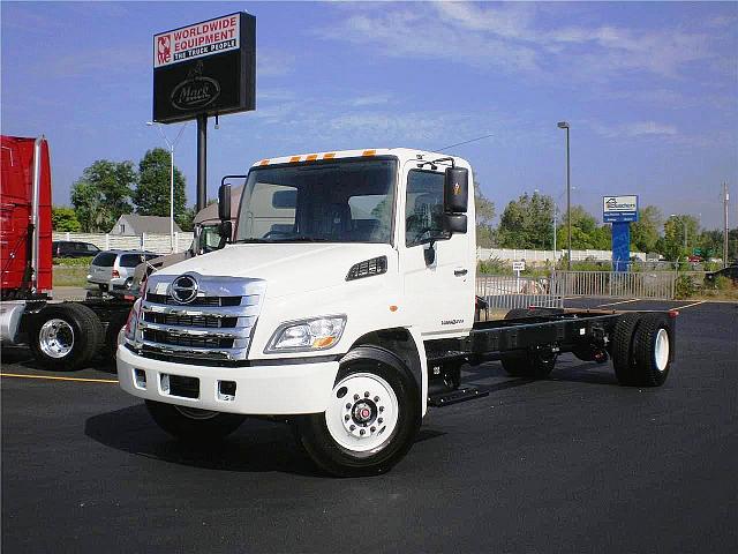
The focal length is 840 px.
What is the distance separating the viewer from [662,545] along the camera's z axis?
4.96 metres

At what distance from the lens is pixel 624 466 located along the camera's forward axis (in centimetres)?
689

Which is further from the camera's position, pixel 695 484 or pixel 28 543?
pixel 695 484

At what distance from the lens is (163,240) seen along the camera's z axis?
5819 cm

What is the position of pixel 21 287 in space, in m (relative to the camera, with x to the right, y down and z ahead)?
(-5.46, 0.17, 13.13)

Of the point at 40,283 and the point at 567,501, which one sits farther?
the point at 40,283

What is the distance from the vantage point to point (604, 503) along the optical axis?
5.80 metres

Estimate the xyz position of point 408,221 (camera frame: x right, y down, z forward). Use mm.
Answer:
(340, -478, 7152)

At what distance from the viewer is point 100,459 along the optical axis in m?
6.95

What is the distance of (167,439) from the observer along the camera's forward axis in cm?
780

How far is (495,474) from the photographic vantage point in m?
6.59

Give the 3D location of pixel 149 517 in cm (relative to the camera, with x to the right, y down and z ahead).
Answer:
(-142, 155, 540)

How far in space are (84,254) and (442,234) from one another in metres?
49.6

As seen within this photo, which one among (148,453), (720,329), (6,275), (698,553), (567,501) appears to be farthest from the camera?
(720,329)

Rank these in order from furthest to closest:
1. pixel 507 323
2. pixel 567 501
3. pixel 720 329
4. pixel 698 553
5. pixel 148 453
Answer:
1. pixel 720 329
2. pixel 507 323
3. pixel 148 453
4. pixel 567 501
5. pixel 698 553

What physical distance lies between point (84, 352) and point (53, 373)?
0.66 meters

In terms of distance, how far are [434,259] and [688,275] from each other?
32.4m

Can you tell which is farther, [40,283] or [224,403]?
[40,283]

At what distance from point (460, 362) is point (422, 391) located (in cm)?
125

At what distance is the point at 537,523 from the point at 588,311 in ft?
25.3

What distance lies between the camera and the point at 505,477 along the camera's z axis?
652 cm

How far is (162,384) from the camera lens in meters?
6.39

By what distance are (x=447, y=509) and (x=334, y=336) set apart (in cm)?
149
